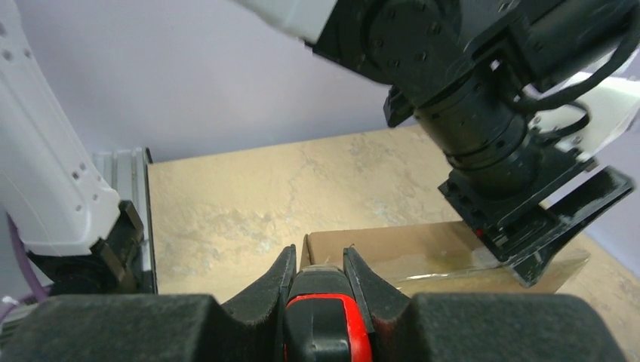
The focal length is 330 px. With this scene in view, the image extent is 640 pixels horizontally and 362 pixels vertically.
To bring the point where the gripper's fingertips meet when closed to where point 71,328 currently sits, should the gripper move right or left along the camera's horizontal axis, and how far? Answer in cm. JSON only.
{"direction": "left", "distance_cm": 2.5}

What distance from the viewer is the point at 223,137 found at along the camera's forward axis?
64.3 cm

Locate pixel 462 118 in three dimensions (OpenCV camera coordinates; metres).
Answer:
(0.084, -0.041, 0.201)

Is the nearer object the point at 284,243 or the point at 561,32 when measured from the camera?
the point at 561,32

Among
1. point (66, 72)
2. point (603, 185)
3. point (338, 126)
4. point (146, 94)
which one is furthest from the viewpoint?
point (338, 126)

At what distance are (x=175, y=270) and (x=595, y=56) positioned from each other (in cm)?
47.5

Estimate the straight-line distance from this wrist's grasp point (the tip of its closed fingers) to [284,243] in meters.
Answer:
0.356

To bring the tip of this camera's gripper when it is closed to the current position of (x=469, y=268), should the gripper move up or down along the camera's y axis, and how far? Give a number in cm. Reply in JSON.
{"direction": "down", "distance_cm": 3.9}

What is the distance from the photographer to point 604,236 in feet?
1.933

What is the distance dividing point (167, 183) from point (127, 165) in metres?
0.085

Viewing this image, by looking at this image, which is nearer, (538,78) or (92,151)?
(538,78)

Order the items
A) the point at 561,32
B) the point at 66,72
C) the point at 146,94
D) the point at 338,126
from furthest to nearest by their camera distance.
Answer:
the point at 338,126 > the point at 146,94 > the point at 66,72 > the point at 561,32

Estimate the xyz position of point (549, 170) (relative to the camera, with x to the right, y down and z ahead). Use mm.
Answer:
(158, -10, 229)

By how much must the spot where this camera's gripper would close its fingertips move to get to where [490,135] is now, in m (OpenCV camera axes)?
(0.107, -0.058, 0.060)

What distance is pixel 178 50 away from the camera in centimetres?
50.5

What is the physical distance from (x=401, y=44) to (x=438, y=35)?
0.059 feet

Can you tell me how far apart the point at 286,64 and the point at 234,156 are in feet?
0.641

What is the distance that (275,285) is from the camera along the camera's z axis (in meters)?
0.092

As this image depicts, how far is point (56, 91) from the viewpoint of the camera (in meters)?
0.480

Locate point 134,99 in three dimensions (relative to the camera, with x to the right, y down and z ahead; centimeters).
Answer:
(-31.3, -14.0, 53.1)

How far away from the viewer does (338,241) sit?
26.0 cm

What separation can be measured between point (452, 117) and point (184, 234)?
41.8cm

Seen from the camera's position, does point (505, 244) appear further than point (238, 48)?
No

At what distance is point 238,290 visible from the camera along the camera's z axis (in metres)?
0.430

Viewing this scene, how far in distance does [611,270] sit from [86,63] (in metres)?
0.885

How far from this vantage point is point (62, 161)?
238 millimetres

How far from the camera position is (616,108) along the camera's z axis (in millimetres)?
216
